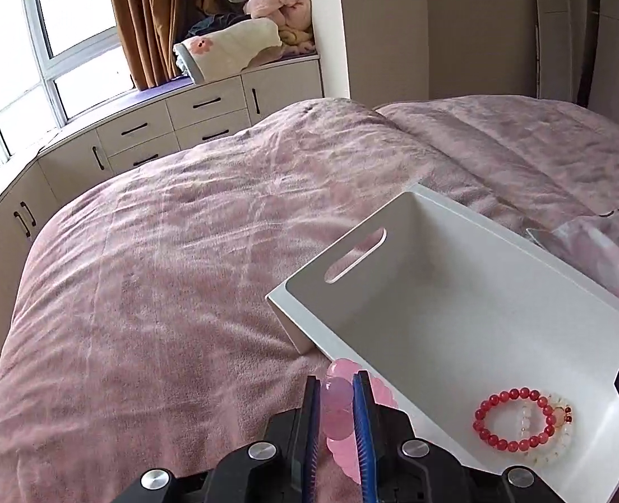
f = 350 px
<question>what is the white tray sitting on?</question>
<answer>the pink bed cover</answer>
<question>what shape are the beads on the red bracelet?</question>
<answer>the beads are round, like little balls.</answer>
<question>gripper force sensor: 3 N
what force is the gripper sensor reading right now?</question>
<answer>the gripper force sensor reads 3 N.</answer>
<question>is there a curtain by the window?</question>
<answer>yes, a brown one</answer>
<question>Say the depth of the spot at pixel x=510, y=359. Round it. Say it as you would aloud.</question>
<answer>twenty-eight centimetres</answer>
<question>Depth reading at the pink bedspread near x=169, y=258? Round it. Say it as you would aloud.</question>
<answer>forty-five centimetres</answer>
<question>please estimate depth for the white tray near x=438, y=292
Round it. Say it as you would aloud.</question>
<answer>thirty-five centimetres</answer>
